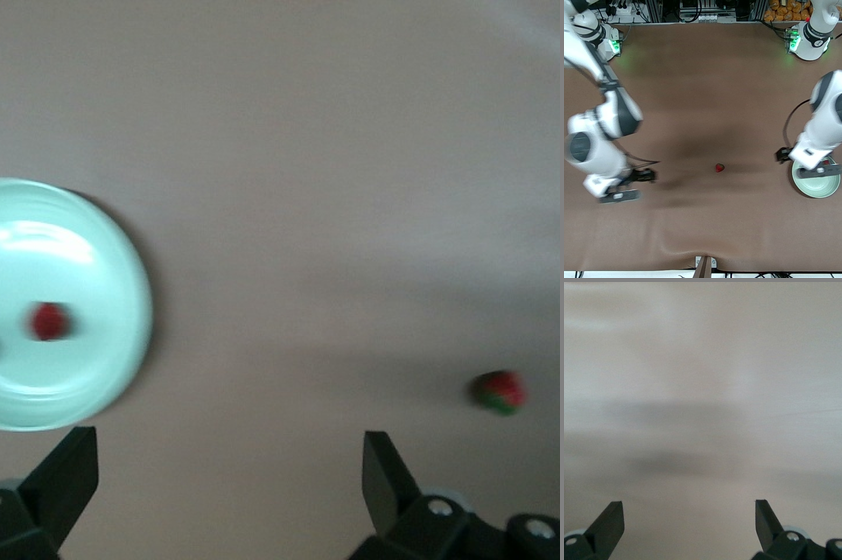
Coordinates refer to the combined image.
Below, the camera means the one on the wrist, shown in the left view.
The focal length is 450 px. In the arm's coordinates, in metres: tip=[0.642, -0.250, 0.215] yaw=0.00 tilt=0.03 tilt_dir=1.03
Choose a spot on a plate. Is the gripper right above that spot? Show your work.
Plate: pixel (12, 250)
Spot straight below the gripper: (244, 343)
Gap right in the picture ≈ -0.186 m
Gap up in the picture ≈ 0.080 m
Picture right, in the arm's axes = (cos(yaw), sin(yaw)) = (cos(0.00), sin(0.00)) = (1.000, 0.000)
Picture up, in the arm's axes = (-sin(yaw), cos(yaw)) = (0.000, 1.000)
Move = gap right × picture right + gap up × picture up = -0.186 × (1.000, 0.000) + 0.080 × (0.000, 1.000) = (-0.186, 0.080) m
Goal = tip + move = (0.642, -0.250) + (-0.186, 0.080) = (0.456, -0.170) m
Length of the move = √((-0.186)² + 0.080²) = 0.202 m
Lined up (within 0.02 m)? 0.202 ≥ 0.02, so no
